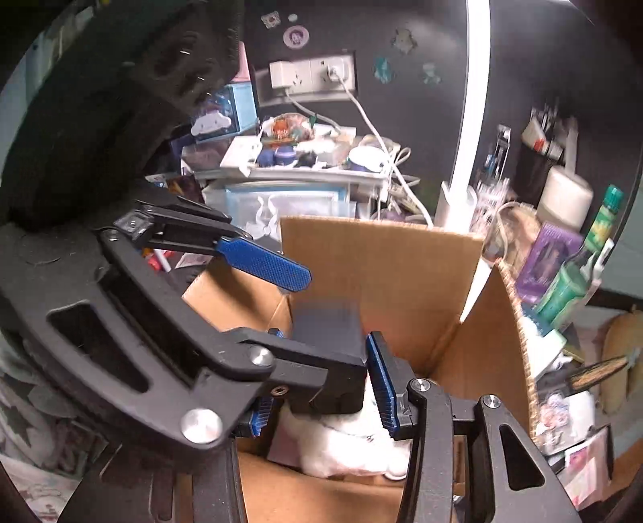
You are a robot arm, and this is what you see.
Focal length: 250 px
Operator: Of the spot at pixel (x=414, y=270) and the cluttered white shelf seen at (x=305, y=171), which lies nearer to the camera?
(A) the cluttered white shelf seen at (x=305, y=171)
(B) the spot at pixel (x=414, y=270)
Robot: (B)
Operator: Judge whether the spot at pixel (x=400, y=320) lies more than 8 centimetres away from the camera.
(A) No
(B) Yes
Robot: (B)
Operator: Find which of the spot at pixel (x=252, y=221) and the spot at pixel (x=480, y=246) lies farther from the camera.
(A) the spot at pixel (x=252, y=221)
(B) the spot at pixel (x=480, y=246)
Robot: (A)
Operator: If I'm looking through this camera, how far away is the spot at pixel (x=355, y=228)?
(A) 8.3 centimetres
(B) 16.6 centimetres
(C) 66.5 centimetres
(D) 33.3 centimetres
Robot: (B)
